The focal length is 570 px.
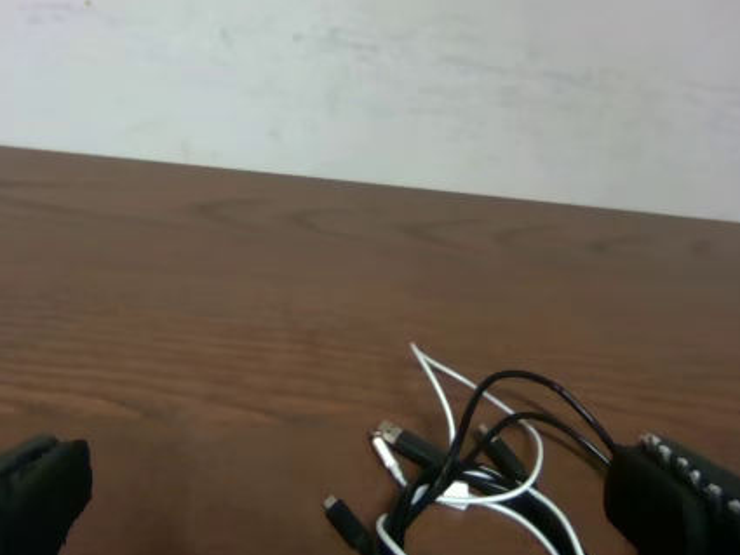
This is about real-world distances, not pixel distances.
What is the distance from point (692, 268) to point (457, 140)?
0.886ft

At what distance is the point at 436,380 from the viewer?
0.357 metres

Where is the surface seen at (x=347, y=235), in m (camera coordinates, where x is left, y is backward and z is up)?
(0.021, -0.503, 0.037)

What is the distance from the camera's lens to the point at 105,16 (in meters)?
0.484

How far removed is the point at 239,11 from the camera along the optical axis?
49.8 cm

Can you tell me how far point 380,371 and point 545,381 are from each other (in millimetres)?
107

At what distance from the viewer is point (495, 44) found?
54.7cm

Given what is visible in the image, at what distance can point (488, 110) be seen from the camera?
58.1 centimetres

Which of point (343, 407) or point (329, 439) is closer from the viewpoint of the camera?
point (329, 439)

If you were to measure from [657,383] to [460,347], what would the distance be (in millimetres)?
143

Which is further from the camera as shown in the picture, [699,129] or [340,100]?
[699,129]

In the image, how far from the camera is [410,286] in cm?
45.2

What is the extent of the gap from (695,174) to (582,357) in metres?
0.368

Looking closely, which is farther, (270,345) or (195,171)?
(195,171)

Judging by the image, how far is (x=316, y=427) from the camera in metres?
0.313

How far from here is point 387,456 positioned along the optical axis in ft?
0.982

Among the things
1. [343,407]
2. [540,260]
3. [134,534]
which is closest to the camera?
[134,534]

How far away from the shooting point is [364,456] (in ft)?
0.991

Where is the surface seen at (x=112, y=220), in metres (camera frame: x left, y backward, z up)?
(0.211, -0.454, 0.047)

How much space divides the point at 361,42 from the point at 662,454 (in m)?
0.508

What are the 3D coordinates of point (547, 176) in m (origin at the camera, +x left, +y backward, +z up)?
(-0.196, -0.631, 0.112)

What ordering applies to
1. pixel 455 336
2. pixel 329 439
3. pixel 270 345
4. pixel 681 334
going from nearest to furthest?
pixel 329 439 → pixel 270 345 → pixel 455 336 → pixel 681 334

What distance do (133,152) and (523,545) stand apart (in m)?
0.484
